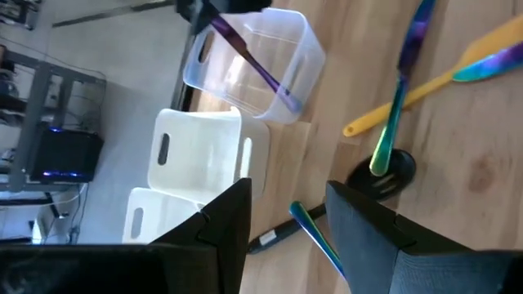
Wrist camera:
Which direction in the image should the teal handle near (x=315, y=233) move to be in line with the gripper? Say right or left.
left
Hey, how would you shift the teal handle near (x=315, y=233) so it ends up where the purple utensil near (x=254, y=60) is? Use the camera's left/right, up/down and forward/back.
7.8 centimetres to the left, then 23.6 centimetres up, then 6.1 centimetres forward
